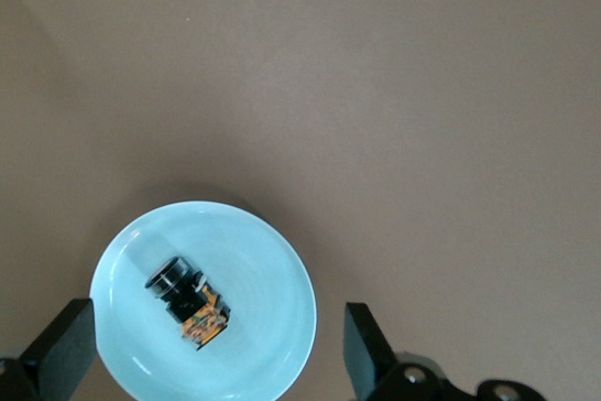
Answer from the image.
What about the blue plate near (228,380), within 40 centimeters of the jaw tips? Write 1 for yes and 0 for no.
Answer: 1
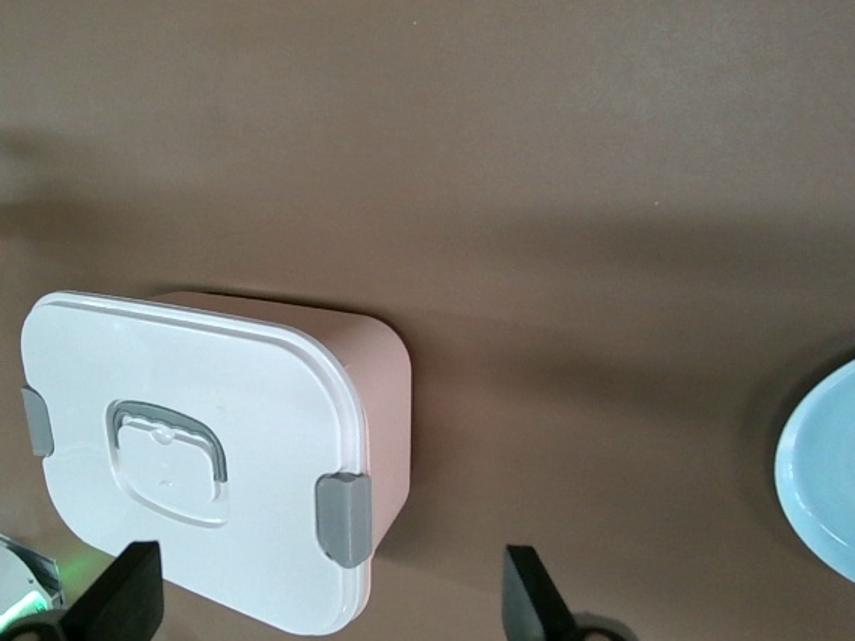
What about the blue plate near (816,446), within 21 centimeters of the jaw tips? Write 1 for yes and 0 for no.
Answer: 0
